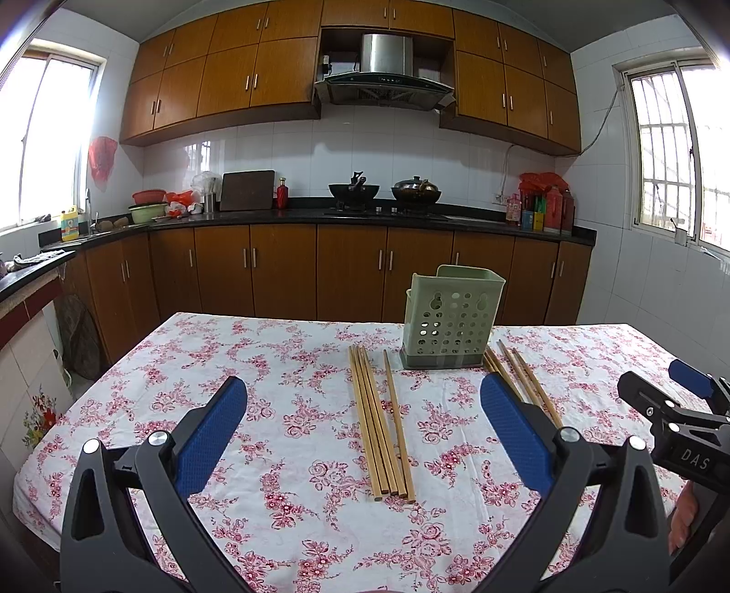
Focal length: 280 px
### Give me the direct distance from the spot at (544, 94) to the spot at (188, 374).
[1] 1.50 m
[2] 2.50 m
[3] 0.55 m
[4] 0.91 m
[2] 2.50 m

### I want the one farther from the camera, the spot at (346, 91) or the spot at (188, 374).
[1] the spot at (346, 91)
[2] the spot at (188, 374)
[1] the spot at (346, 91)

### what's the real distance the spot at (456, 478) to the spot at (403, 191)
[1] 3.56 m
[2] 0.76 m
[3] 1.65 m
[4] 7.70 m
[3] 1.65 m

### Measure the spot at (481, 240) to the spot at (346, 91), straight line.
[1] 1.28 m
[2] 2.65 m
[1] 1.28 m

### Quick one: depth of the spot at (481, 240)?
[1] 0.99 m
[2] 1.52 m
[2] 1.52 m

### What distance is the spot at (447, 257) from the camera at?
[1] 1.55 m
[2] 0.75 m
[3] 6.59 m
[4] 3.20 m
[1] 1.55 m

